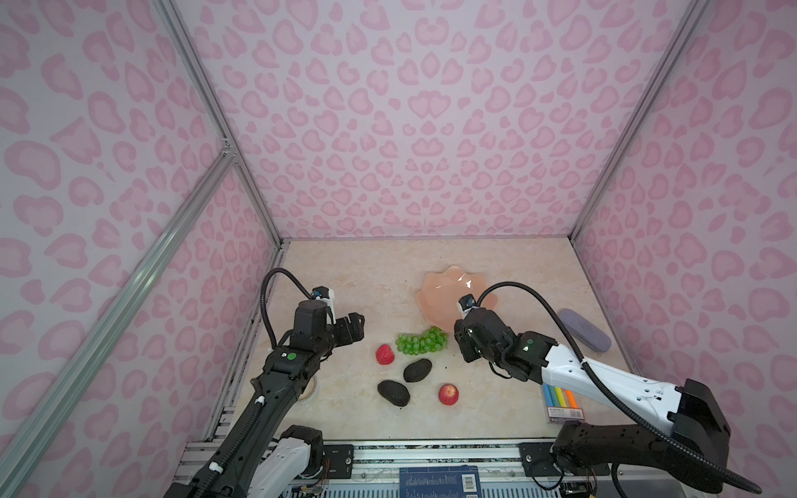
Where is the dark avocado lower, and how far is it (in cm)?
(396, 394), 80.7 cm
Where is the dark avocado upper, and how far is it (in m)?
(415, 371), 0.849 m
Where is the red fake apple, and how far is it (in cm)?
(448, 394), 81.2 cm
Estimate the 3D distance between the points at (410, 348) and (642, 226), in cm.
77.7
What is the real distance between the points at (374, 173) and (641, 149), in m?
0.815
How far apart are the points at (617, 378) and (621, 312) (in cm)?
66.2
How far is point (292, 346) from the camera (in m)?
0.608
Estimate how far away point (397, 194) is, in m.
1.113
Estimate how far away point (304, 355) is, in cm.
56.8
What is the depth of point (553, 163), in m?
1.023
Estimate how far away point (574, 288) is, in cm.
107.6
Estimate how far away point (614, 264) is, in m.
1.048
